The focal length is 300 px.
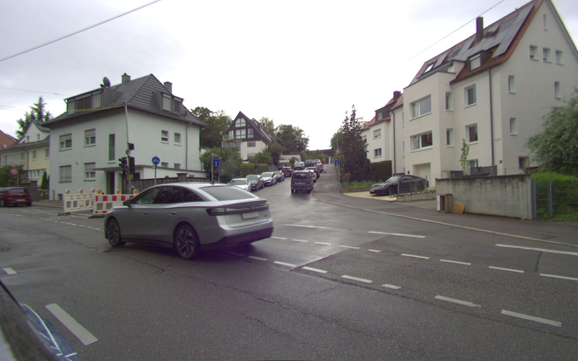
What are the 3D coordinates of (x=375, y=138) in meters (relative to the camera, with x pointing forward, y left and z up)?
(46.31, -13.98, 6.10)

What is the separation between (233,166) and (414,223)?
20002 mm

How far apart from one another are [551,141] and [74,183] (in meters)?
34.2

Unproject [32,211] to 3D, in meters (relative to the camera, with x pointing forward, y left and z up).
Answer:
(19.45, 16.33, -1.99)

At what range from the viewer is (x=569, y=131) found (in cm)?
1107

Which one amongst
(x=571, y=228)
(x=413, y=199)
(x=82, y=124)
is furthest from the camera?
(x=82, y=124)

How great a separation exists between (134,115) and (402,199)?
852 inches

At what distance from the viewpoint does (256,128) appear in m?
77.0

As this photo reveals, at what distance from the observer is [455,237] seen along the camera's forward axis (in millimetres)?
7345

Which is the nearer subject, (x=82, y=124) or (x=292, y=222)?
(x=292, y=222)

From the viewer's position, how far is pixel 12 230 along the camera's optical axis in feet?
34.6

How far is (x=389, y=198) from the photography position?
19.8 m

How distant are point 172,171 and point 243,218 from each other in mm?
20804

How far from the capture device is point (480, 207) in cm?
1195

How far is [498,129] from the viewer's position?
2152 cm

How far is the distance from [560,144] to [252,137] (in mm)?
60654

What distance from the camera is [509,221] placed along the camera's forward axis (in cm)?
976

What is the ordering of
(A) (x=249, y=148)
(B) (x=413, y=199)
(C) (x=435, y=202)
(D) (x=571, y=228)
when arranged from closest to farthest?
(D) (x=571, y=228)
(C) (x=435, y=202)
(B) (x=413, y=199)
(A) (x=249, y=148)

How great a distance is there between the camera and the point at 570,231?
7663 millimetres

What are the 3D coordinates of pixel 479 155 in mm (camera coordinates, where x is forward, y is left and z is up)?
(23036, -14960, 1785)

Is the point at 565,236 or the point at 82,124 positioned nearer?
the point at 565,236

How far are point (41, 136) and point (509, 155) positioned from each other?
187 ft
